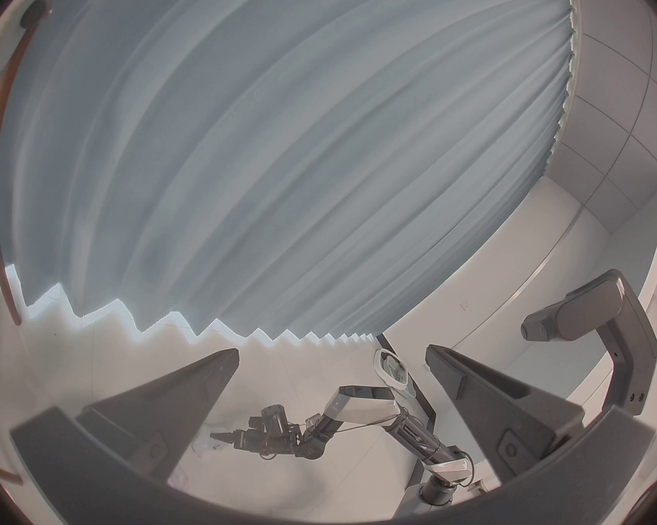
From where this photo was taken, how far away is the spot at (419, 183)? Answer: 63.1 centimeters
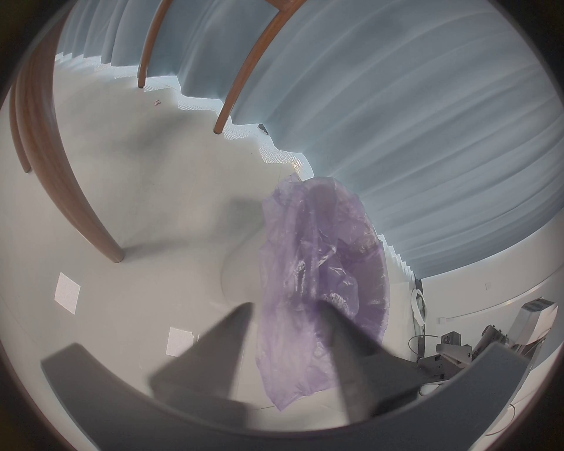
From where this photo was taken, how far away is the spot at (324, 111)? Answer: 39.6 centimeters
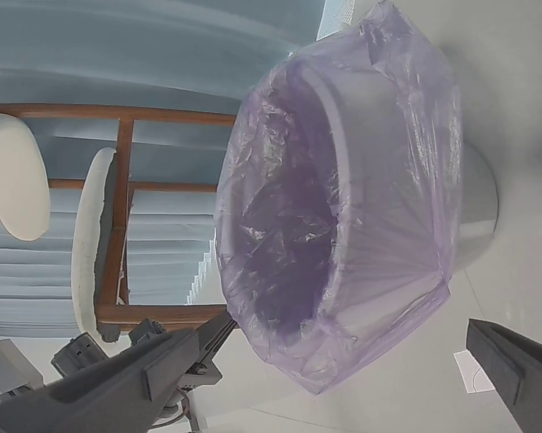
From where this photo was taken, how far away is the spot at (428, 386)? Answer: 34.6 centimeters
